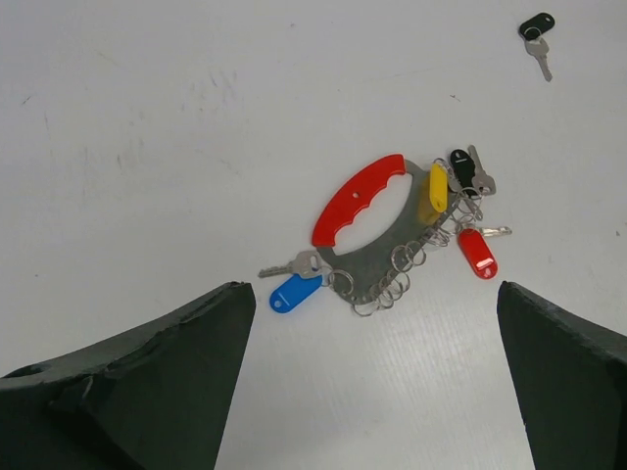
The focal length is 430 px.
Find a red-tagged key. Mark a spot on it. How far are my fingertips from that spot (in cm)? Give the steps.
Where the fingertips would meet: pixel (372, 292), depth ≈ 14.9 cm
Red-tagged key: pixel (470, 239), depth ≈ 37.5 cm
Ahead = object depth − fingertip depth = 37.5 − 14.9 = 22.6 cm
Right of the fingertips ≈ 8.4 cm
Down from the fingertips ≈ -1.8 cm
Straight-line distance = √(ahead² + right² + down²) = √(22.6² + 8.4² + (-1.8)²) = 24.2 cm
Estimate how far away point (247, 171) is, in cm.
37.7
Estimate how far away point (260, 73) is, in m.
0.40
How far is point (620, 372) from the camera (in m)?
0.07
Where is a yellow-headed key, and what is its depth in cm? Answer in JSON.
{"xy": [439, 195], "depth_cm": 37.2}
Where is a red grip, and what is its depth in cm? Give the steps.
Pixel: (366, 183)
Edge pixels: (312, 242), (398, 154)
Span in the image = √((398 − 312)² + (242 − 154)²) = 123 px
Real span ≈ 11.3 cm
Distance = focal length × real span ÷ span in the image = 430 × 11.3 ÷ 123 = 39.5 cm
